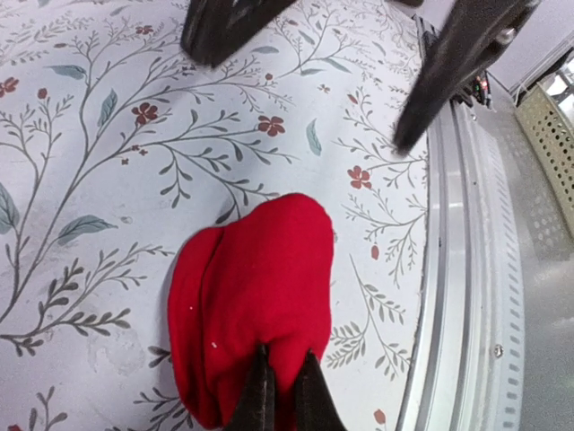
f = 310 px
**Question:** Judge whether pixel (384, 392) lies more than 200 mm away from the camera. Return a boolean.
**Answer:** False

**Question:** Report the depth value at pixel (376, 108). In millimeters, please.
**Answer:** Approx. 233 mm

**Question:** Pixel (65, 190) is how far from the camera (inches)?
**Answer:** Approx. 4.4 in

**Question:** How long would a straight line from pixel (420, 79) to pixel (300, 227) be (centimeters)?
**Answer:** Approx. 6.0 cm

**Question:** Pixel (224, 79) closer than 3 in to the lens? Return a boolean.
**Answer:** False

